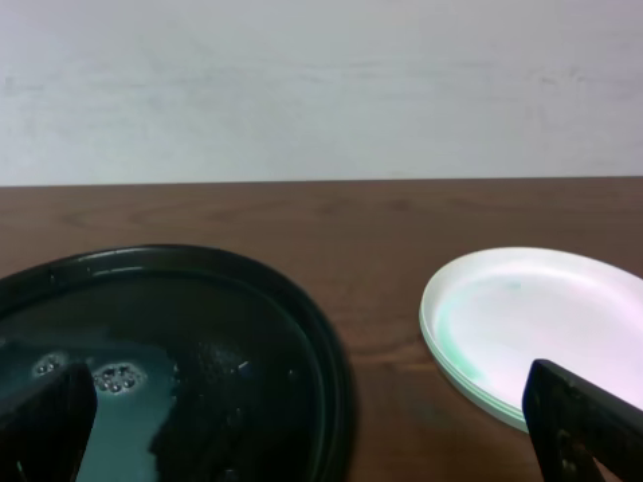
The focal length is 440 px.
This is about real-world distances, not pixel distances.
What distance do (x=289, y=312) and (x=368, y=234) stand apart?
0.160 m

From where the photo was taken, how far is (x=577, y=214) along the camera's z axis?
0.516 m

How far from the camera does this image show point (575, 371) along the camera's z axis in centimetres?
30.7

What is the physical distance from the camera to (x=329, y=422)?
0.881 feet

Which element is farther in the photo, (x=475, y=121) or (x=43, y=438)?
(x=475, y=121)

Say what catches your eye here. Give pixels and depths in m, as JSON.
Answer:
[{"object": "plates", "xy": [568, 333], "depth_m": 0.335}]

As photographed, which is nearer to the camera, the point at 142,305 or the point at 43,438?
the point at 43,438

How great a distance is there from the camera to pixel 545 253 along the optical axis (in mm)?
386

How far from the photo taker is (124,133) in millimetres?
572

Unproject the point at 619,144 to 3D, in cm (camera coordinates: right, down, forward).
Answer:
(38.9, -12.7, 58.2)

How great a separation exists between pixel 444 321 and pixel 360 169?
30.5cm

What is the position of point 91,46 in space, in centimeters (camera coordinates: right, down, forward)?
(-28.1, -23.8, 51.5)

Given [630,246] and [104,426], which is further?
[630,246]

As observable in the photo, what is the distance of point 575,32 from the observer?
51.5 centimetres

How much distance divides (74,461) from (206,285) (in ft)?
1.040

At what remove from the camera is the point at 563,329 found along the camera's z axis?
13.36 inches

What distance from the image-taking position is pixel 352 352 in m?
0.331

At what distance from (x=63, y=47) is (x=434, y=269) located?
50.9 centimetres
